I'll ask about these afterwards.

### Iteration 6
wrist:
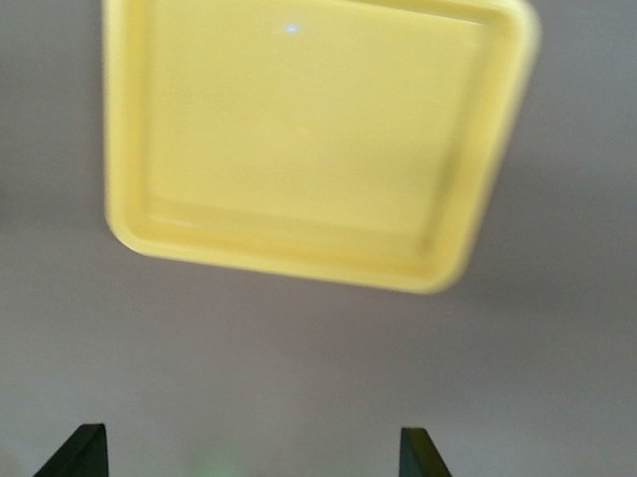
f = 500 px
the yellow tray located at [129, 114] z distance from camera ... 16 inches.
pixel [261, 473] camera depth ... 24 inches.
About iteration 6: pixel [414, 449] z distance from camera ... 5 inches.

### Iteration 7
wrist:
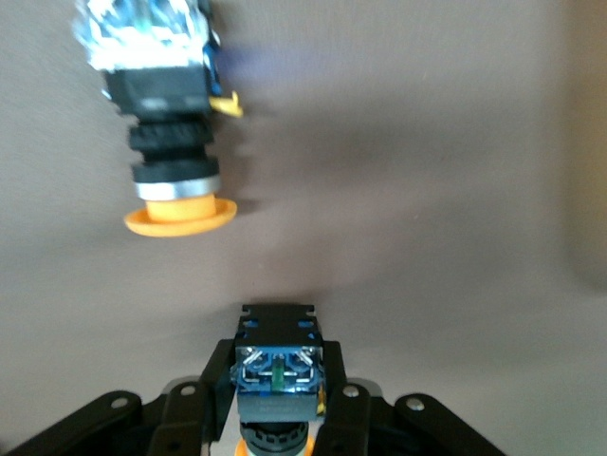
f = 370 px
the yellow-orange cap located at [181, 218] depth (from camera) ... 5 inches.

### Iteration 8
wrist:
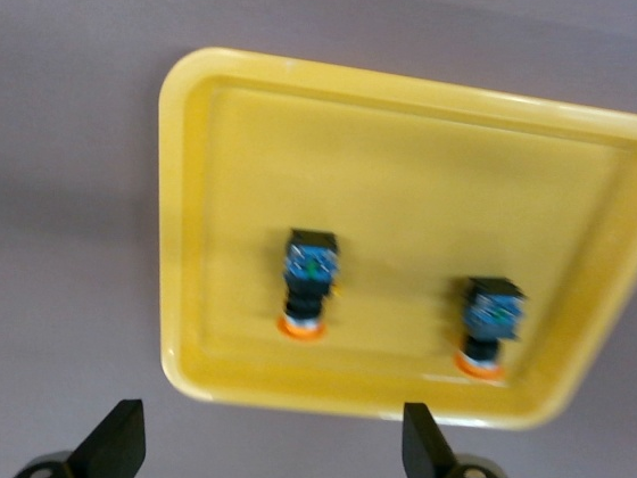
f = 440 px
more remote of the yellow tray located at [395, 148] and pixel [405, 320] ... Pixel [405, 320].
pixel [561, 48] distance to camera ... 11 inches.
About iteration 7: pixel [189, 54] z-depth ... 4 inches.
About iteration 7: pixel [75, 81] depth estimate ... 5 inches.
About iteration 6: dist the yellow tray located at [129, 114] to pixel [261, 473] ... 18 inches.
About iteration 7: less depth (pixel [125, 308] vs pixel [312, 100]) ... Pixel [312, 100].
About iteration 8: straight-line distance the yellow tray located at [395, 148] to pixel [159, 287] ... 8 inches.
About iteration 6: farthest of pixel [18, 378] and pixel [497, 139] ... Pixel [18, 378].
